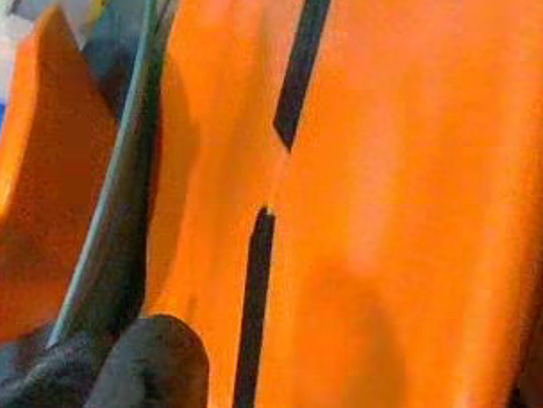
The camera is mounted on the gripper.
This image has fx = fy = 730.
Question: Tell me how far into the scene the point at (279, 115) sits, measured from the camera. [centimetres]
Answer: 15.1 centimetres

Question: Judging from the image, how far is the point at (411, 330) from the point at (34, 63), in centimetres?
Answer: 23.5 centimetres

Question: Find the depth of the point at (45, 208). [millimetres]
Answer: 269 millimetres

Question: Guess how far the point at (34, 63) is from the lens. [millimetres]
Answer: 270 millimetres

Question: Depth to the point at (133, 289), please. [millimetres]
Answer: 252 millimetres

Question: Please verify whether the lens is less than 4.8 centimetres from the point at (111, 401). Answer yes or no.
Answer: No

